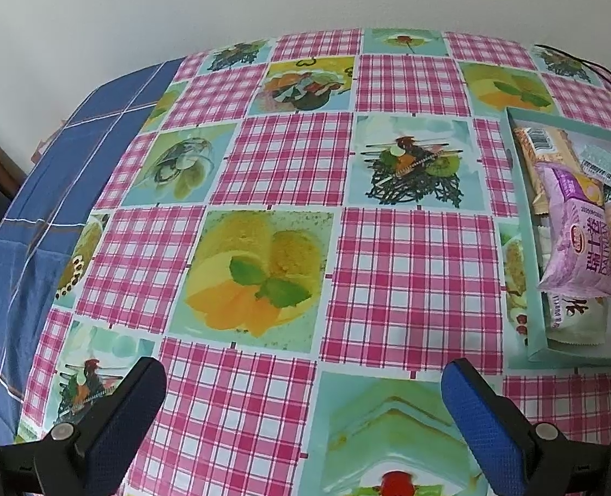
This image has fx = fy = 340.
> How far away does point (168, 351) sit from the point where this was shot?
23.3 cm
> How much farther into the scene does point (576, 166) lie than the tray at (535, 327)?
2.6 cm
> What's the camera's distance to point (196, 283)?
26.1 cm
